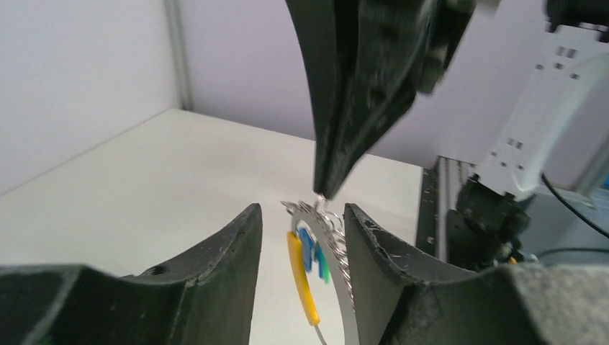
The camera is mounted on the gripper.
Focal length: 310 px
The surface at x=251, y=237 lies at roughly 11.7cm from the camera.
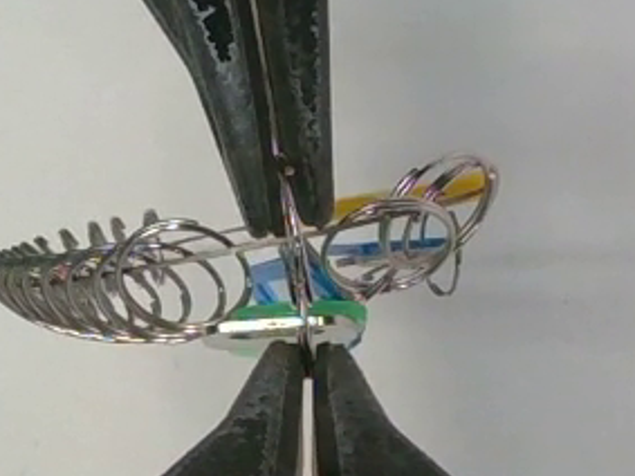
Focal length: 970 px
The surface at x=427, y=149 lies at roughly 40.3cm from the camera.
